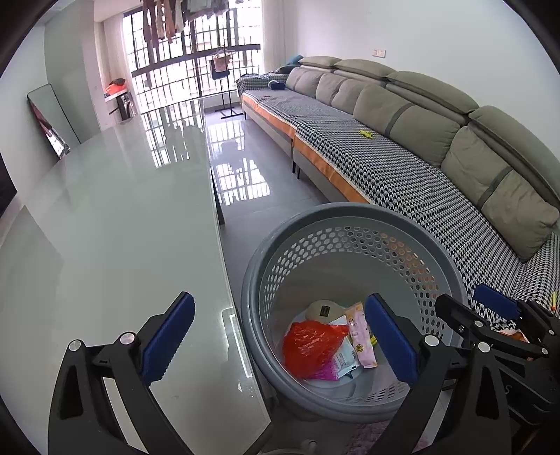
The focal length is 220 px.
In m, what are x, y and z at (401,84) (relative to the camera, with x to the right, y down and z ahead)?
(0.872, -1.086, 1.088)

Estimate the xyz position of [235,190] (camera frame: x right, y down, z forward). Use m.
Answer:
(-0.336, -0.333, 1.556)

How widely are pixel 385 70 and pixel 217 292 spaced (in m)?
1.914

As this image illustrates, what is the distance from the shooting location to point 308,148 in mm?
1138

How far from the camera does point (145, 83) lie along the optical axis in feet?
7.895

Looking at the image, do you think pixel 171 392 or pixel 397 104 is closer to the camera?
pixel 171 392

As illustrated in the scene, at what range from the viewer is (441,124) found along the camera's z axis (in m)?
0.859

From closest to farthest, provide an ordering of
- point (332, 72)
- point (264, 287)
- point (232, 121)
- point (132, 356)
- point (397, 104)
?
point (132, 356), point (264, 287), point (397, 104), point (332, 72), point (232, 121)

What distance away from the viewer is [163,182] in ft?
0.990

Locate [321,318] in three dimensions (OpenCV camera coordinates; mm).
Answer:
(82, 168, 402)

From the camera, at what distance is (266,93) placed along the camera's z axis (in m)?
2.025

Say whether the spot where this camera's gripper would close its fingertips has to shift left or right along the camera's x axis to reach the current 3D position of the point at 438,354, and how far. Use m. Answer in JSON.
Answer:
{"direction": "right", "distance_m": 0.056}

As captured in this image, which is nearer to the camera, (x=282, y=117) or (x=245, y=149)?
(x=282, y=117)

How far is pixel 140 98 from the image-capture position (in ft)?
8.353

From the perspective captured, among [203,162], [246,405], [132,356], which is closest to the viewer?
[132,356]

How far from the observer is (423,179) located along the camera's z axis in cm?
82.8

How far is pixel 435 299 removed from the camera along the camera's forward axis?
23.4 cm

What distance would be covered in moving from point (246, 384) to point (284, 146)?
1.638 meters

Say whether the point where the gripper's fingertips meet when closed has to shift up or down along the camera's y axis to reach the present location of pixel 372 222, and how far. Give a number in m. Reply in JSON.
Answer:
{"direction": "up", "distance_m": 0.053}

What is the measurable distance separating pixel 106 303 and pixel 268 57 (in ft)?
13.042

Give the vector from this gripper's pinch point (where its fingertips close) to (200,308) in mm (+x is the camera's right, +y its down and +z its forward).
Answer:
(-69, 29, 37)

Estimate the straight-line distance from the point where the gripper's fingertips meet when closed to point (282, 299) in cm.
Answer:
20.6

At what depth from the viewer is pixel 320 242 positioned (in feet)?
1.034

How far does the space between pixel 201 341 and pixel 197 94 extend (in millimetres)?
4031

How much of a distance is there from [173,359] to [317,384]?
325 mm

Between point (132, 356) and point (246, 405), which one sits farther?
point (246, 405)

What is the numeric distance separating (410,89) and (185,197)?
161.4cm
